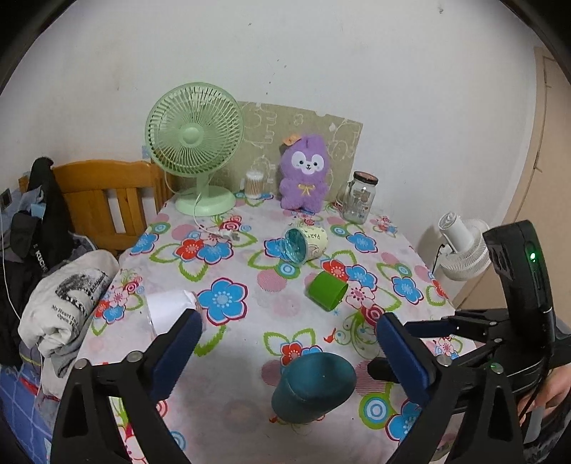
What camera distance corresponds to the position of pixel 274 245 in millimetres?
472

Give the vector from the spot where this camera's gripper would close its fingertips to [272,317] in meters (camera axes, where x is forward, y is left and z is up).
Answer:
(0.193, 0.023, -0.069)

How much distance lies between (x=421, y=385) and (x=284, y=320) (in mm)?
274

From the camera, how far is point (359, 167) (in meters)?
0.66

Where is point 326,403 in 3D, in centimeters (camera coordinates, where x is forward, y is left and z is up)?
(14.1, -3.1, -12.1)

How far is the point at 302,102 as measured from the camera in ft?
1.72

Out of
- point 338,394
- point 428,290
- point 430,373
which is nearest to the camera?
point 430,373

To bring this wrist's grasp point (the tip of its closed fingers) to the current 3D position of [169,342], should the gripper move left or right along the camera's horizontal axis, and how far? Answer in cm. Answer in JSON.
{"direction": "left", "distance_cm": 5.1}

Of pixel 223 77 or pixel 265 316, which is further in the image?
pixel 223 77

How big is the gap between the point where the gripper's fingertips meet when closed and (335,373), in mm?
84

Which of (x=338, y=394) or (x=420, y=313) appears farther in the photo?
(x=420, y=313)

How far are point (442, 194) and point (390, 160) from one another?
325 mm

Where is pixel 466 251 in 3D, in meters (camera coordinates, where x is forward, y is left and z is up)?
(0.649, -0.705, -0.009)

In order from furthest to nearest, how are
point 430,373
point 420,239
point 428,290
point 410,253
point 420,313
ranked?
1. point 420,239
2. point 410,253
3. point 428,290
4. point 420,313
5. point 430,373

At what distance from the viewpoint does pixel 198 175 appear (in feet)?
1.51

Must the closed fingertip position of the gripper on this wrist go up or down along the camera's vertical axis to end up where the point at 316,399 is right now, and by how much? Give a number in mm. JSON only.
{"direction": "down", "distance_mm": 82}

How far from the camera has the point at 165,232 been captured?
44.8 cm

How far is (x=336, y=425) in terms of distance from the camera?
7.78 inches

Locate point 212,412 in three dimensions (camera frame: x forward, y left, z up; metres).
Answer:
(0.192, 0.087, -0.189)

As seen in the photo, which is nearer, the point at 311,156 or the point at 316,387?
the point at 316,387

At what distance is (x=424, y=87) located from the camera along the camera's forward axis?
477mm

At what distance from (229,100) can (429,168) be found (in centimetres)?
72.8

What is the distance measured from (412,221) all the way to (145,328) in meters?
0.94

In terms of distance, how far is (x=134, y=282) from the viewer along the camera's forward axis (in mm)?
318

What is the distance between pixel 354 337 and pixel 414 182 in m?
0.67

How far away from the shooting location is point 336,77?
47.9 centimetres

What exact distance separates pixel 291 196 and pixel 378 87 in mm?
454
